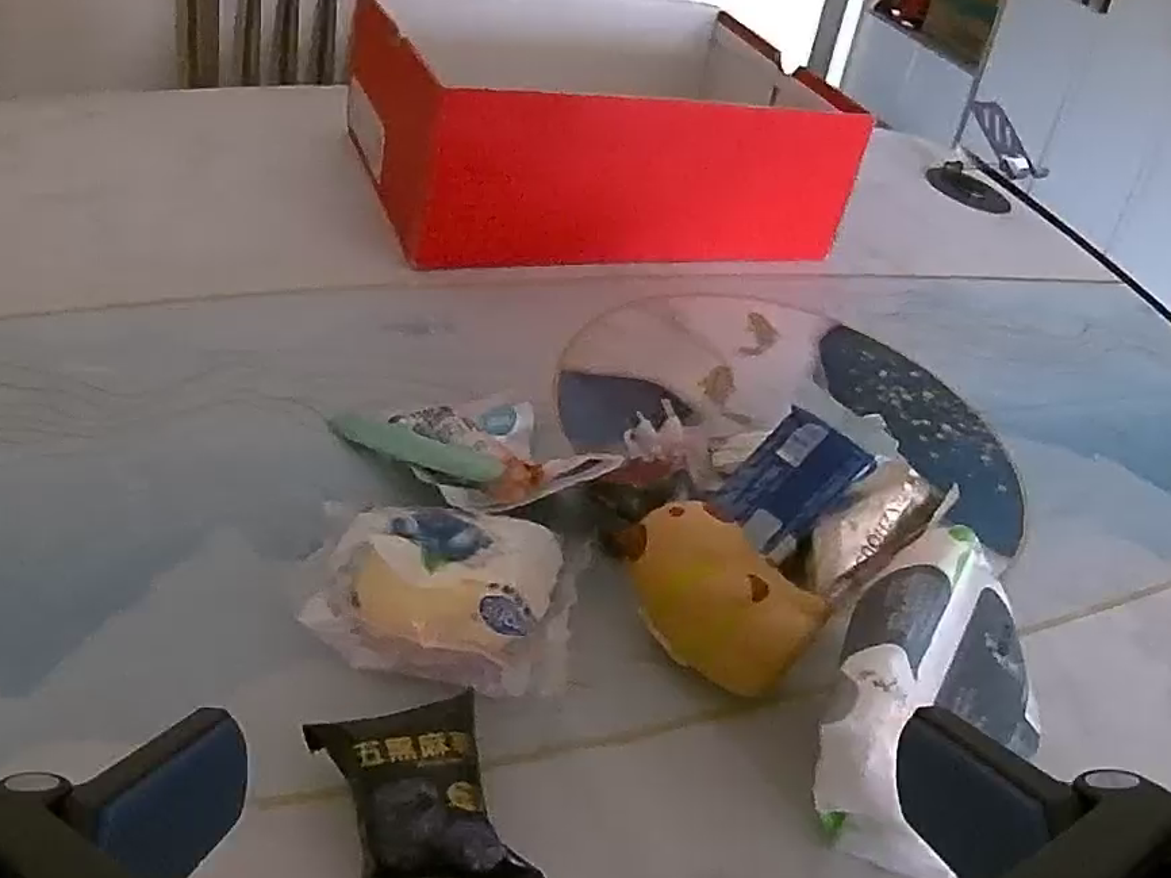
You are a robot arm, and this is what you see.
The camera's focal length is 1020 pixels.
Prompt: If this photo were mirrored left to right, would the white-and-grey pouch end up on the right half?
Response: No

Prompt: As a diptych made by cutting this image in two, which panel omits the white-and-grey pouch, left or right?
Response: Left

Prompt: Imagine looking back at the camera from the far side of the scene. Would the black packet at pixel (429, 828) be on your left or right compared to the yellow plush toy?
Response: Right

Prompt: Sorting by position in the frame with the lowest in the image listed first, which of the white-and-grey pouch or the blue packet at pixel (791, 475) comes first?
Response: The white-and-grey pouch

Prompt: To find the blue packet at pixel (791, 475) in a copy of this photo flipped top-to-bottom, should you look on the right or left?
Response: Right

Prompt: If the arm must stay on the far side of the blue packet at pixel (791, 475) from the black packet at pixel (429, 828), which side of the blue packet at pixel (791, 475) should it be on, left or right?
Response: Right

